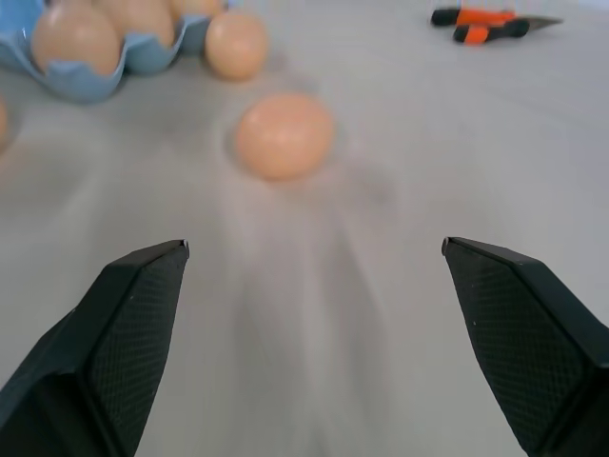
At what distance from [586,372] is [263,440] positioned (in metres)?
0.088

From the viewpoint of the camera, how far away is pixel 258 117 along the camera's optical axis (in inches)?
6.88

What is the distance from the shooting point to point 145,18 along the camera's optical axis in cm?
22.0

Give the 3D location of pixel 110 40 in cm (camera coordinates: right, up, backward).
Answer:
(-10.3, 10.3, -20.3)

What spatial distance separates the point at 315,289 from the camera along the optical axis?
0.499 ft

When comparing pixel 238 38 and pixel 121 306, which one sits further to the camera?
pixel 238 38

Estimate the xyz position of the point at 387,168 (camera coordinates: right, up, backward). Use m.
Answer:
(0.049, 0.033, -0.209)

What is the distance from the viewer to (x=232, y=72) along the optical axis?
0.239m

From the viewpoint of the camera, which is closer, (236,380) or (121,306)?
(121,306)

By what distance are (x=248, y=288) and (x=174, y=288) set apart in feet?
0.192

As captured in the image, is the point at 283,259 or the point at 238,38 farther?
the point at 238,38

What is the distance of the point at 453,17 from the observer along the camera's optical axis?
363mm

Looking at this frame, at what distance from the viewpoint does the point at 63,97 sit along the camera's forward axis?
234mm

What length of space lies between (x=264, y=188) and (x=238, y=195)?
0.014 m

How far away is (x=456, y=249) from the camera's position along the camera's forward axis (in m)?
0.099

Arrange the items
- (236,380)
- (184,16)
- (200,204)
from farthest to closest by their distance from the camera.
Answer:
(184,16) > (200,204) > (236,380)

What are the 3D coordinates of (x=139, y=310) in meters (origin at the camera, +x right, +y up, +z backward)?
(-0.030, -0.016, -0.070)

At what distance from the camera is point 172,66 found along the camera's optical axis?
26.5 centimetres

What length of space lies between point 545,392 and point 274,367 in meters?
0.084

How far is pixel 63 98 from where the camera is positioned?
0.766 feet

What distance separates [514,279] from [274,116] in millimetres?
130

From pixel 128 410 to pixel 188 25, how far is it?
0.243 meters

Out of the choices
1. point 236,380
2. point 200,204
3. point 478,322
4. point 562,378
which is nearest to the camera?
point 562,378
